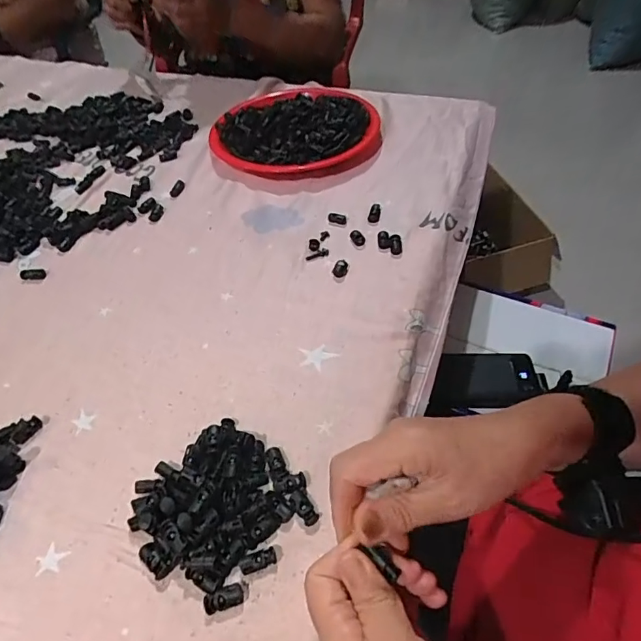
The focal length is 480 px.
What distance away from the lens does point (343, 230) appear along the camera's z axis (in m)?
0.603

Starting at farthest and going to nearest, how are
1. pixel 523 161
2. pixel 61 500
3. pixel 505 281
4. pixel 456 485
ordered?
1. pixel 523 161
2. pixel 505 281
3. pixel 61 500
4. pixel 456 485

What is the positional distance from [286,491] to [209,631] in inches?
4.21

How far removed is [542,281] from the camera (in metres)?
1.139

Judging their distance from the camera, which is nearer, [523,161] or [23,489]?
[23,489]

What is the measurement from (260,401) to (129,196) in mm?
409

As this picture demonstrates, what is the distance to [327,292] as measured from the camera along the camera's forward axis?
54.1 centimetres

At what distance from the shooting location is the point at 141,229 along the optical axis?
63.0cm

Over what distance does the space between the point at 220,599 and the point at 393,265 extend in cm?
37.7

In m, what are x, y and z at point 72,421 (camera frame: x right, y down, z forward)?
(-0.233, 0.095, 0.449)

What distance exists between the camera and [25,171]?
0.737 meters

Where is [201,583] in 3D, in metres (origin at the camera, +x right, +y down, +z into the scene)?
(-0.087, 0.191, 0.347)

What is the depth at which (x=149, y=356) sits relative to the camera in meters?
0.494

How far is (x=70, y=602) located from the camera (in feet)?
1.152

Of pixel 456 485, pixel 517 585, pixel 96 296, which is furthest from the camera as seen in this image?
pixel 96 296

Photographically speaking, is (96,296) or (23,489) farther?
(96,296)

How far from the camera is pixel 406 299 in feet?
1.711

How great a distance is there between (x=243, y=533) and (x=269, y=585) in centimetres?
4.1

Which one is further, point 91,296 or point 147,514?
point 91,296

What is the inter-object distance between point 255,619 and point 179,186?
1.789 feet

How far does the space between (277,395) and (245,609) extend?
0.179 m

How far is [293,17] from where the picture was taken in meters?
0.988

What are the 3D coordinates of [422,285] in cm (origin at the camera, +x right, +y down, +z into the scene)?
(11.5, -3.9, 53.7)
